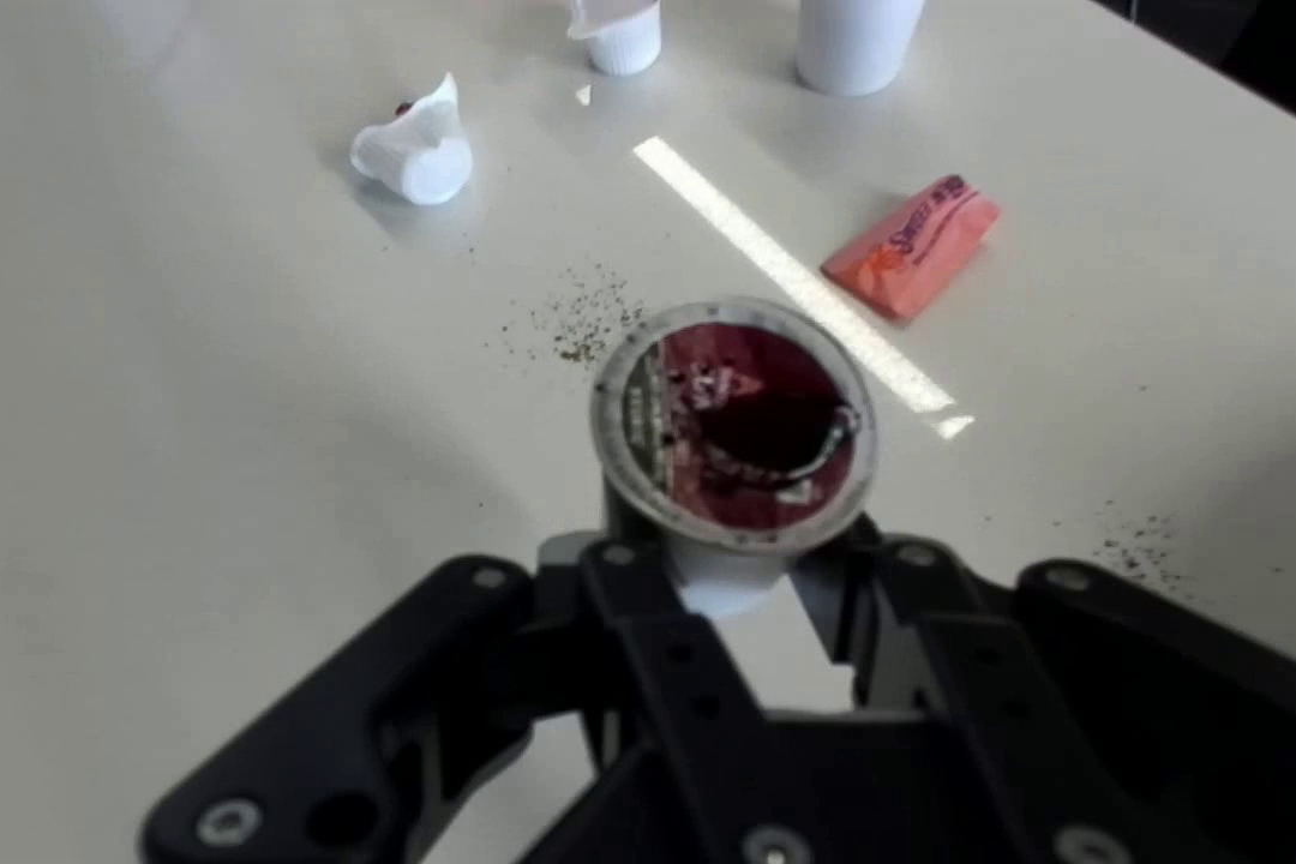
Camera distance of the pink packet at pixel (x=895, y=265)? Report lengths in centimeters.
27.0

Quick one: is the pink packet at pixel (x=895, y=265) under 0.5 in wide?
nope

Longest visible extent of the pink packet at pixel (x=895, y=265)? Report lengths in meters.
0.049

